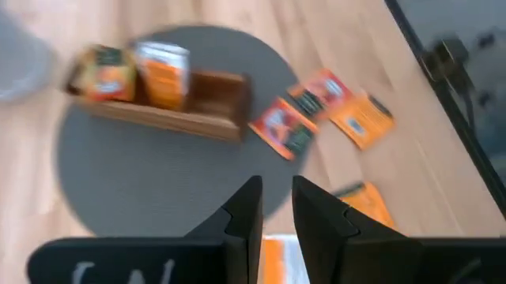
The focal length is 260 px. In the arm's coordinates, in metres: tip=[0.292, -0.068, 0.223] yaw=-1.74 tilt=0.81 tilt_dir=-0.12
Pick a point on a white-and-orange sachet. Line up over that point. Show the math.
White-and-orange sachet: at (278, 254)
Going straight down, the gripper lands at: (273, 242)
Gap right in the picture ≈ 0.005 m
Gap up in the picture ≈ -0.014 m
Picture right, in the arm's axes = (cos(yaw), sin(yaw)) = (cos(-1.74), sin(-1.74)) = (-0.168, -0.986)
Picture up, in the arm's axes = (-sin(yaw), cos(yaw)) = (0.986, -0.168)
Move = gap right · picture right + gap up · picture up = 0.005 · (-0.168, -0.986) + (-0.014) · (0.986, -0.168) = (-0.015, -0.003) m
New position = tip + move = (0.292, -0.068) + (-0.015, -0.003) = (0.277, -0.071) m
Length of the move = √((-0.015)² + (-0.003)²) = 0.015 m
Already lined up (within 0.02 m)? 0.015 < 0.02, so yes
